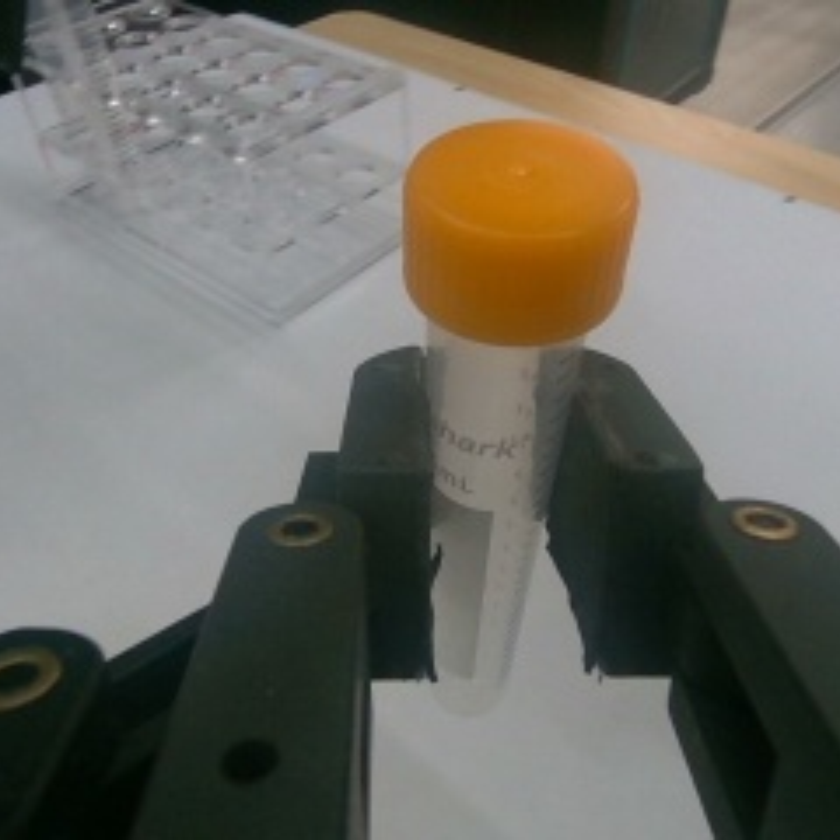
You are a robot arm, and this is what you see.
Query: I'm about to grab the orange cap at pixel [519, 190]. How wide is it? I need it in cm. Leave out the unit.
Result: 1.8
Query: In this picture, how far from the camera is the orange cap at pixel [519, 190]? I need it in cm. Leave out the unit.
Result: 5.9
